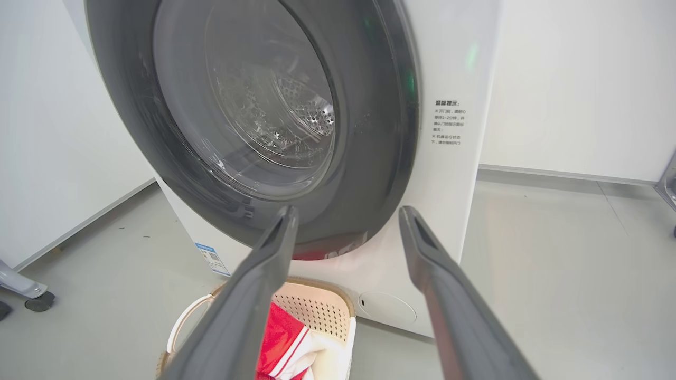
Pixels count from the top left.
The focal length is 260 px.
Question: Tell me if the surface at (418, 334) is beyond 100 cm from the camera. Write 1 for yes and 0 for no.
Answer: 0

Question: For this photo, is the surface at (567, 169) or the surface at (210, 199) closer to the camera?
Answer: surface at (210, 199)

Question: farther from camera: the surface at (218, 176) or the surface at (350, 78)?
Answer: surface at (218, 176)

